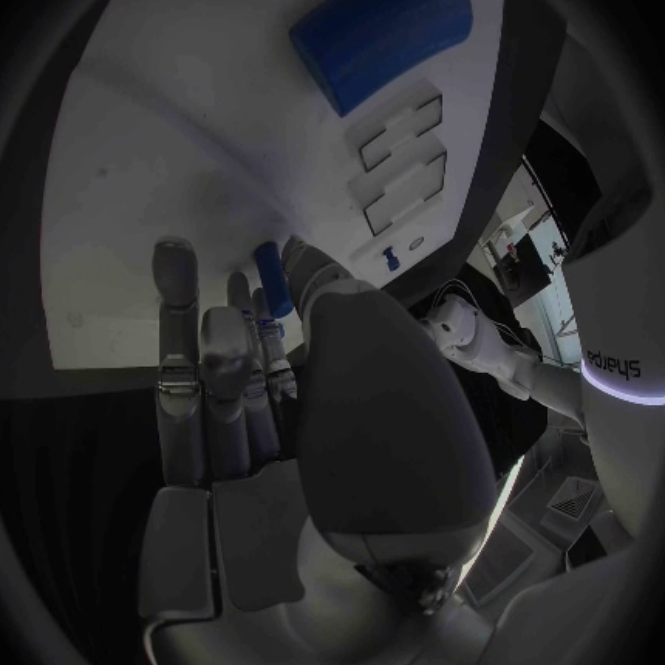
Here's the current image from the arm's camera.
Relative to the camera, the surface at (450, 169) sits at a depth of 15 cm.
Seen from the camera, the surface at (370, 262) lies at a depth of 24 cm.
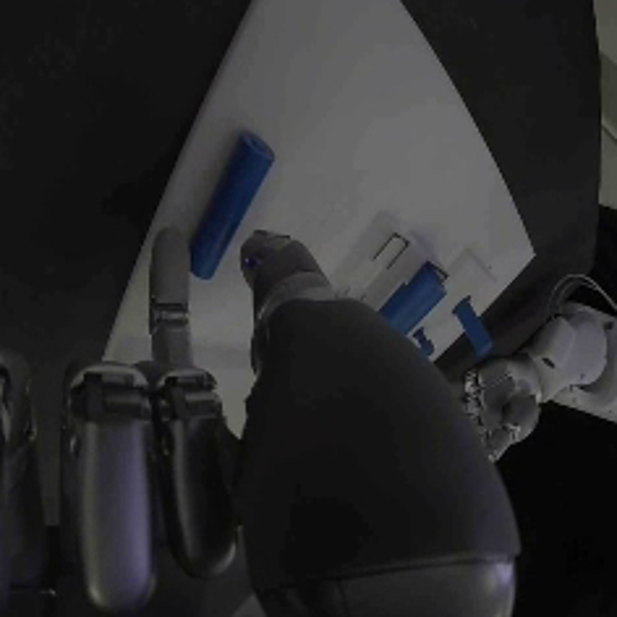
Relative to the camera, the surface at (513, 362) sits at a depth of 43 cm.
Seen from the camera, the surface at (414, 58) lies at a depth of 14 cm.
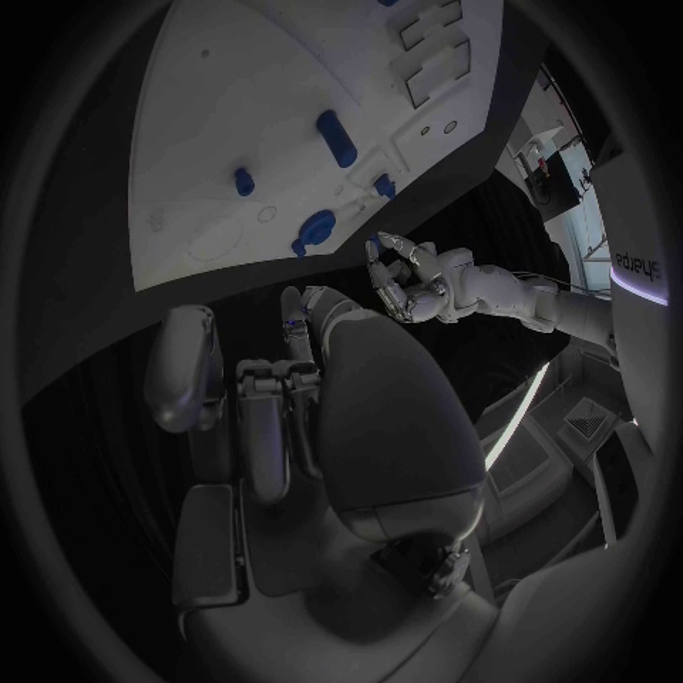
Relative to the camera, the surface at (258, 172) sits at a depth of 12 cm.
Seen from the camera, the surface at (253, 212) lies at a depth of 18 cm.
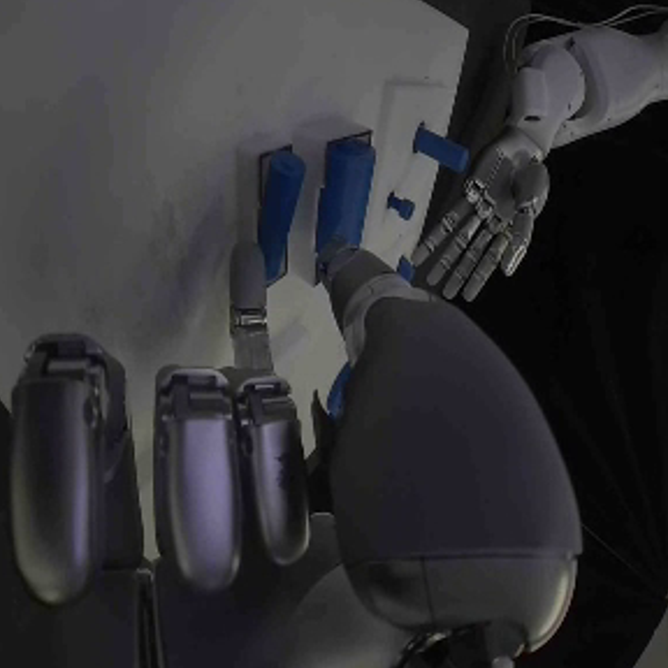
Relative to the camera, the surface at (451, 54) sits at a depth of 24 cm.
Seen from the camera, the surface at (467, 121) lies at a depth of 39 cm.
